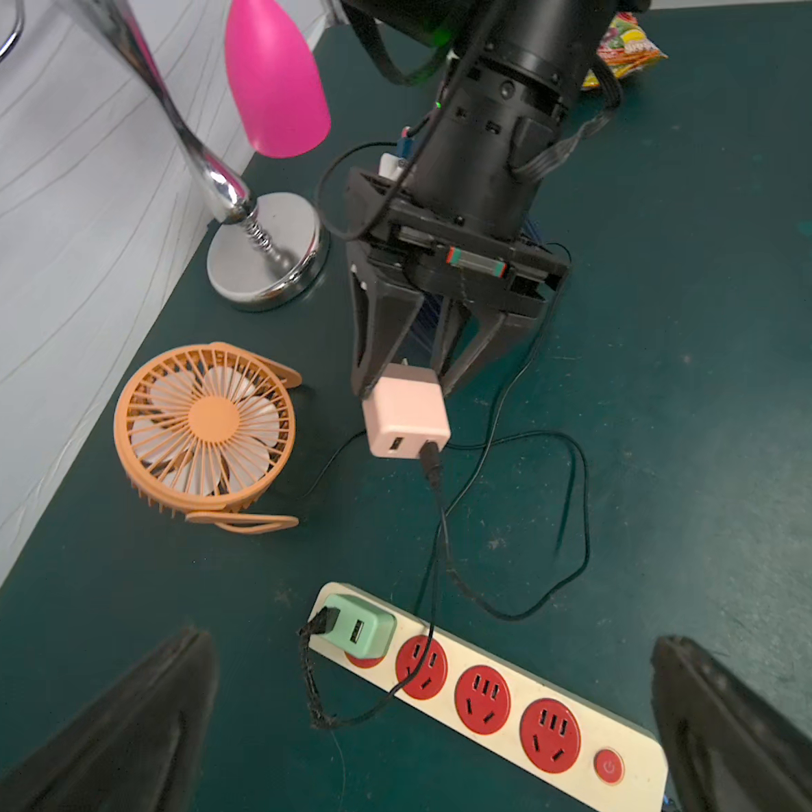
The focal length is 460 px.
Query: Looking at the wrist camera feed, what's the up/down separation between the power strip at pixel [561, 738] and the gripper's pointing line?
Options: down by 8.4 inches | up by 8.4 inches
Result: down by 8.4 inches
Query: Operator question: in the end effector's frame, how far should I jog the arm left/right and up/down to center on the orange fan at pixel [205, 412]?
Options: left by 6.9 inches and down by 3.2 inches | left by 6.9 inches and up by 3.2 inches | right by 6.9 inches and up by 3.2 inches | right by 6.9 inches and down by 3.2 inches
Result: left by 6.9 inches and down by 3.2 inches
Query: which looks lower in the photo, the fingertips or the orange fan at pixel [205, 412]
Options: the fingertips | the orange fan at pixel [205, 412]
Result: the fingertips
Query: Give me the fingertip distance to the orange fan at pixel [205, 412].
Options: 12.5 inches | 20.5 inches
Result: 12.5 inches
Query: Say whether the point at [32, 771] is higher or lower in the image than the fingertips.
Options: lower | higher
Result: lower
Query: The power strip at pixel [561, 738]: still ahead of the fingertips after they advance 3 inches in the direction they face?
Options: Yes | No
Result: Yes
